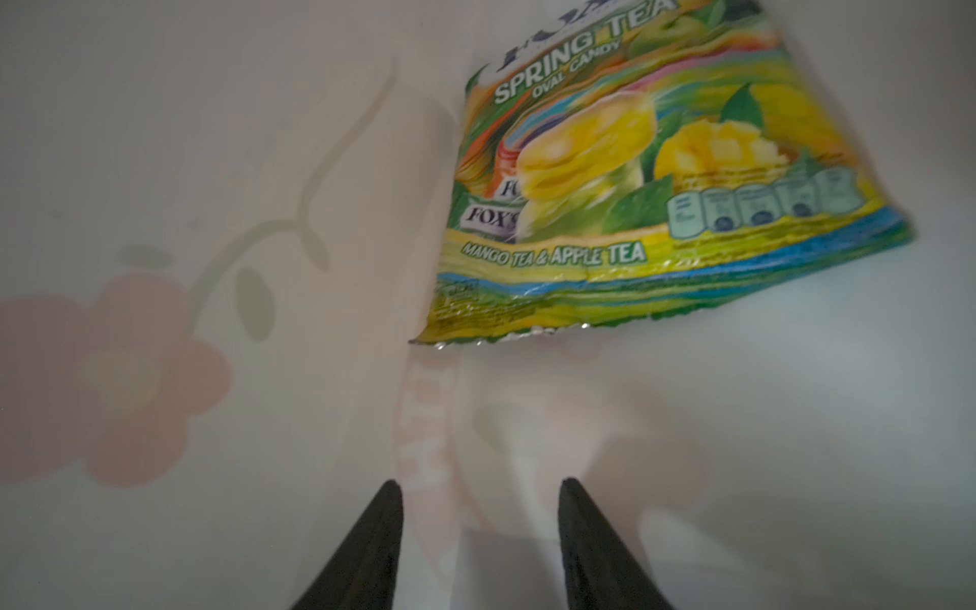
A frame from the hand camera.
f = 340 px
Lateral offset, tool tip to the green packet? Looks like 57 millimetres to the right.
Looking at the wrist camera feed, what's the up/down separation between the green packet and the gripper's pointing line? Target offset 72 millimetres up.
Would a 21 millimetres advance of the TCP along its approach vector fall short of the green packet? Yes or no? Yes.
